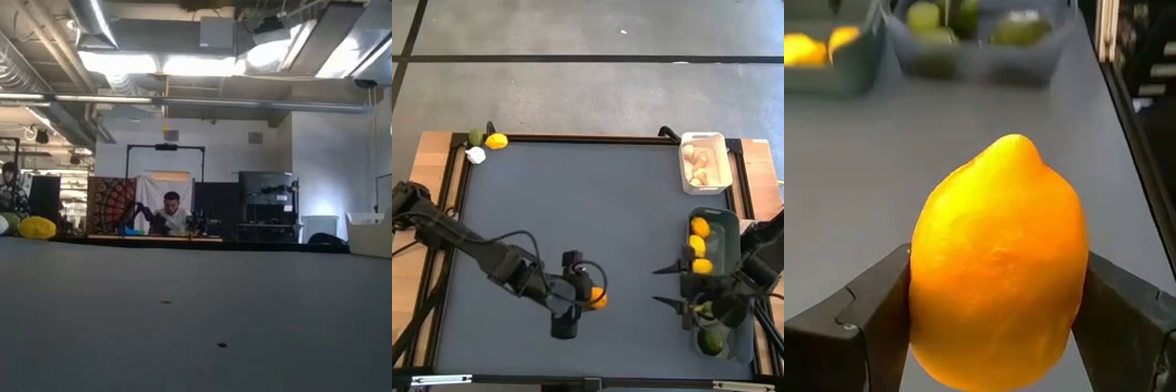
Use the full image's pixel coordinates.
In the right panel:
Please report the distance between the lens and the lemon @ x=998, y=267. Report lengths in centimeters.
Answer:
~8.0 cm.
